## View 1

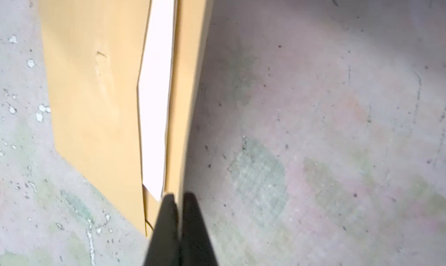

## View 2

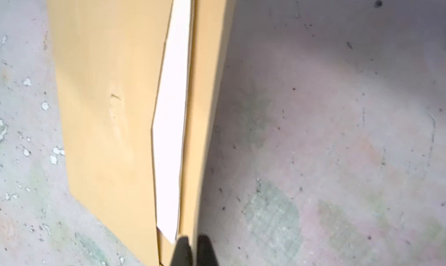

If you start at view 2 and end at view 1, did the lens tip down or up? Down
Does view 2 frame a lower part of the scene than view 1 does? No
